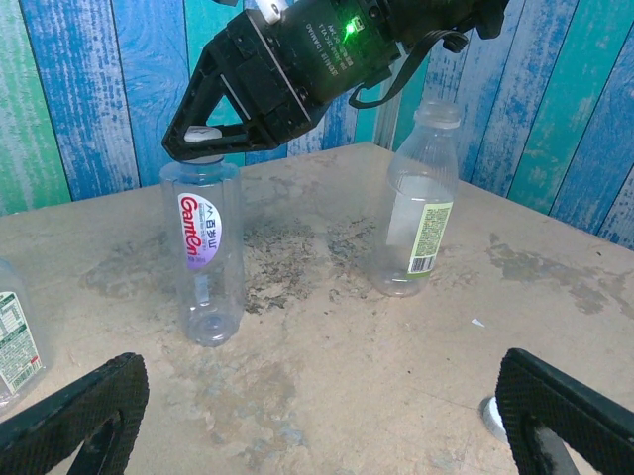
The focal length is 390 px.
Query: The plain bottle at pixel (421, 183), length end to end?
A. 20.0 cm
B. 11.0 cm
Result: A.
Query: Work out how far the green-yellow label at pixel (434, 218) is from the camera's viewpoint.
A. 11.8 cm
B. 20.8 cm
C. 64.6 cm
D. 36.6 cm
Result: D.
Query: How wide is the plain bottle at pixel (421, 183), so I know how far to open the claw?
A. 6.6 cm
B. 3.1 cm
Result: A.
Query: How wide does the hand have to open to take the white cap at pixel (441, 114)?
A. 1.3 cm
B. 2.2 cm
C. 6.5 cm
D. 3.8 cm
Result: D.
